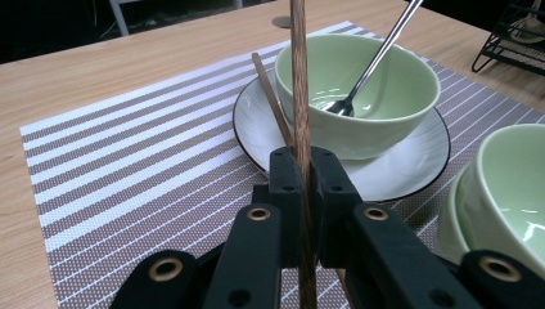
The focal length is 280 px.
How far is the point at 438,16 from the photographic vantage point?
1.572 feet

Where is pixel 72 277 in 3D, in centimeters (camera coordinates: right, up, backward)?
(-12.6, -7.6, -17.4)

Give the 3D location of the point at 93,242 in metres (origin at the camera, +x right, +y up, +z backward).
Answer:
(-0.123, -0.060, -0.189)

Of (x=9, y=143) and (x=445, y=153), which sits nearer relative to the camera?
(x=445, y=153)

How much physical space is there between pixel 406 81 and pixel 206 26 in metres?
0.315

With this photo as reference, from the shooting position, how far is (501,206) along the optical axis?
0.566 ft

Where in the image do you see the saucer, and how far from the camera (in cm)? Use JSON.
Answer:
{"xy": [399, 174], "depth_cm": 22.4}

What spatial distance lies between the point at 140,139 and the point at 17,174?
0.096 m

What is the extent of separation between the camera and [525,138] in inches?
6.10

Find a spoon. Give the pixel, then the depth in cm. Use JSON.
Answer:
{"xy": [373, 61], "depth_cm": 24.1}

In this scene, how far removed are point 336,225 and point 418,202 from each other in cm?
17.2

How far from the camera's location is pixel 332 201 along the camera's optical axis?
77 millimetres

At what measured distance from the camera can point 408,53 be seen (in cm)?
23.2

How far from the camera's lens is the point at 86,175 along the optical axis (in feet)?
0.744

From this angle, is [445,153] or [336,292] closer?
[336,292]

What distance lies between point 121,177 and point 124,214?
0.037 meters

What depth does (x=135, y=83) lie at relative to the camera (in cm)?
31.7

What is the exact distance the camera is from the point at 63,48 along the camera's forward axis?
1.397 m
